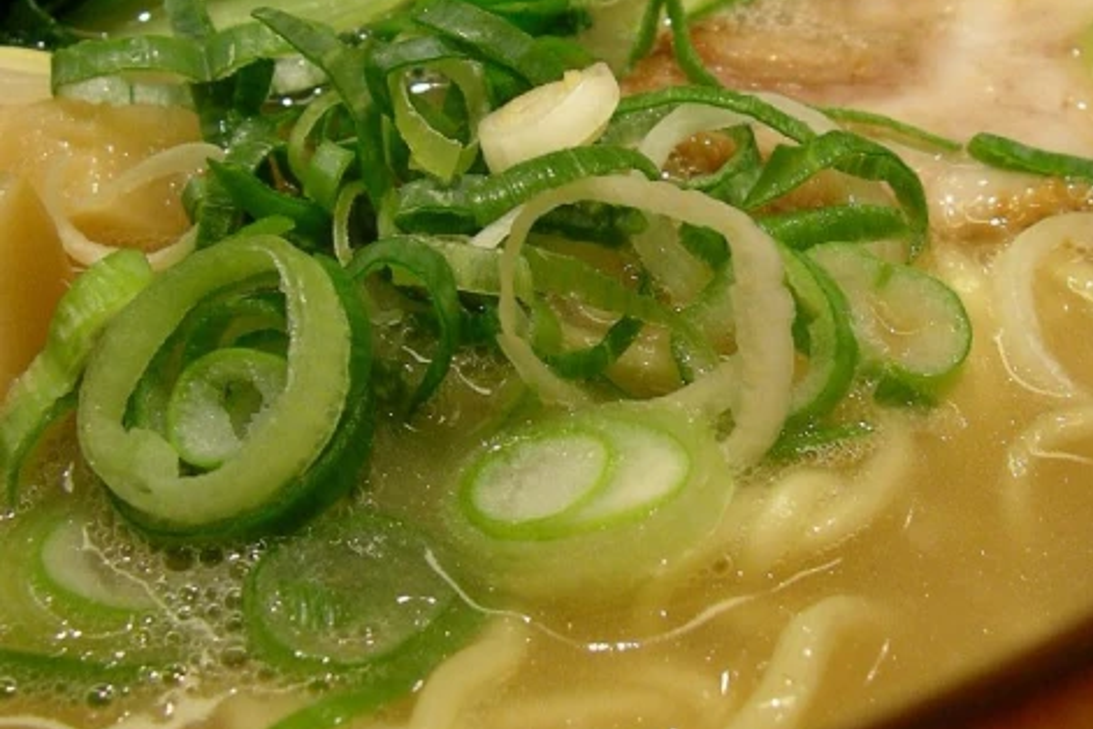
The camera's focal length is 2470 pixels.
Question: Please report the distance between the lens and the point at (1038, 579).
Answer: approximately 145 millimeters

Question: For this image, is the sliced green onion at (270, 432) less than 300 millimeters away from the camera? Answer yes or no.
Answer: yes

Question: Give me the depth of the point at (838, 539).
Answer: approximately 147 millimeters

Question: How far away from the viewer does the point at (344, 337) sit?
Answer: approximately 142 millimeters

Question: What's the distance to the point at (22, 293) from the camera position?
Answer: approximately 151 millimeters

